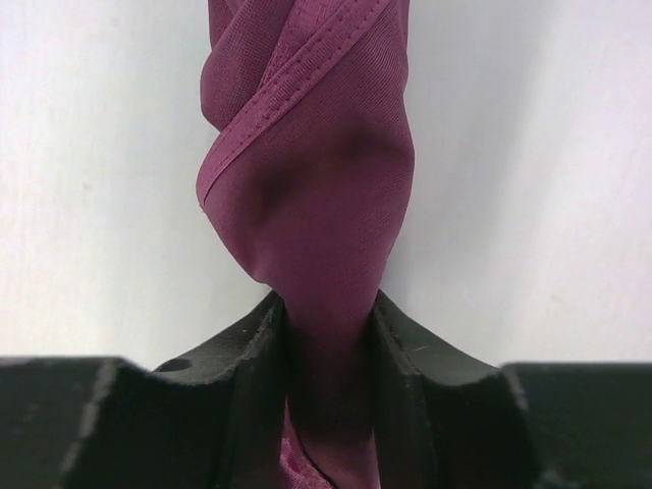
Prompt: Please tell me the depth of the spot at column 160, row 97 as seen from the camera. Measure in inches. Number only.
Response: 6.3

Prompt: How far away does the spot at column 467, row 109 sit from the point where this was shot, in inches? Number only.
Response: 6.0

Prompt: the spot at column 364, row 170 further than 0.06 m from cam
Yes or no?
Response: Yes

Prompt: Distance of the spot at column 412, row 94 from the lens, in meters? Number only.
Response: 0.153

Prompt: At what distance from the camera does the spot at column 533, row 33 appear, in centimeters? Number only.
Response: 14.7

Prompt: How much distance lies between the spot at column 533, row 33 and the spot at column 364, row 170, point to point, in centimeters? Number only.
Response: 8.9

